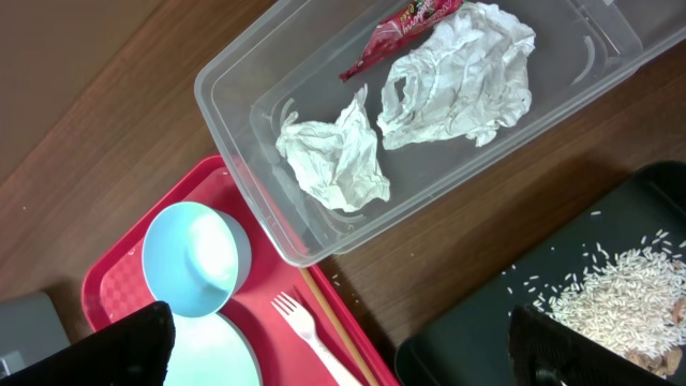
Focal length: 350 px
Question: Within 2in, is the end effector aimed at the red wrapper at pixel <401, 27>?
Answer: No.

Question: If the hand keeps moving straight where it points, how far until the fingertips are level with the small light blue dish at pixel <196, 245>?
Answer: Roughly 26.5cm.

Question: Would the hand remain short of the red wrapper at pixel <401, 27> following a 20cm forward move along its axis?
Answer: Yes.

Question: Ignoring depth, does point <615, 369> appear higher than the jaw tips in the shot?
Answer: No.

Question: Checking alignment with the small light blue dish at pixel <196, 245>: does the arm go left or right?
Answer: Left.

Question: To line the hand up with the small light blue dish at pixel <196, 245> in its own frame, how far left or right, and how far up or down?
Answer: 16.7cm left, then 15.0cm down.

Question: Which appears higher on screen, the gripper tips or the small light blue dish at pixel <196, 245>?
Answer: The small light blue dish at pixel <196, 245>.

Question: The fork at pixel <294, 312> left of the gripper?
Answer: Yes.

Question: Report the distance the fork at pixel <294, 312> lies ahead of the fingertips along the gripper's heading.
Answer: Roughly 20.3cm.

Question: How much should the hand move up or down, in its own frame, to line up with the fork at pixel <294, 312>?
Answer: 19.1cm down.

